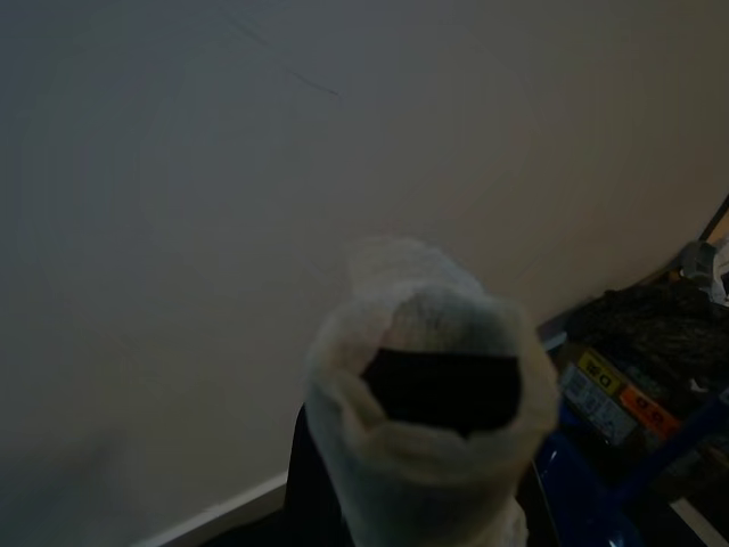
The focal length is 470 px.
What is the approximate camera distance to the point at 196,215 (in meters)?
0.364

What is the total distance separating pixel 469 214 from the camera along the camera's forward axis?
0.514 meters

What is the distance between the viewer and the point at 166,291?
0.395 m

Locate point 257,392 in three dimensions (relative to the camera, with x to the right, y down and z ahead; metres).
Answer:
(-0.129, 0.139, 0.538)

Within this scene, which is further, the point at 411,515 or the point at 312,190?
the point at 312,190

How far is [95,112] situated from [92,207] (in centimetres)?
7.0

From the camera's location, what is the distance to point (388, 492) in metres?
0.073

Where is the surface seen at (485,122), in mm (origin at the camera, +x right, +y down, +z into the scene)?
(112, -145, 442)

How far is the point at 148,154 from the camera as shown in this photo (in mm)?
318

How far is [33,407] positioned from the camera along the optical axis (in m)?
0.405

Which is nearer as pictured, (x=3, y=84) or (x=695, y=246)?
(x=3, y=84)

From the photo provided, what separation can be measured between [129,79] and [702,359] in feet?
2.724

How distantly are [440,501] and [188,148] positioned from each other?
0.317m

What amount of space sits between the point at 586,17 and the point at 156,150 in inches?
15.26

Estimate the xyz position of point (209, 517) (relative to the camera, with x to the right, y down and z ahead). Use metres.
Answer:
(-0.230, 0.351, 0.661)

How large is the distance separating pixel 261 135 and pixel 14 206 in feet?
0.555

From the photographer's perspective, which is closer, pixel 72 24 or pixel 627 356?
pixel 72 24

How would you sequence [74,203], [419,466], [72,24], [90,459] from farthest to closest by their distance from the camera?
[90,459] > [74,203] > [72,24] > [419,466]

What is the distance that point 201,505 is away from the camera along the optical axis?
645mm

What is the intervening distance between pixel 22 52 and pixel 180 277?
0.190m

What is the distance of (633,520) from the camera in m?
0.724

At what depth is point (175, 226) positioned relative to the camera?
0.361 m

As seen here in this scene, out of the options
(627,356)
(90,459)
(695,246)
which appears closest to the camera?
(90,459)
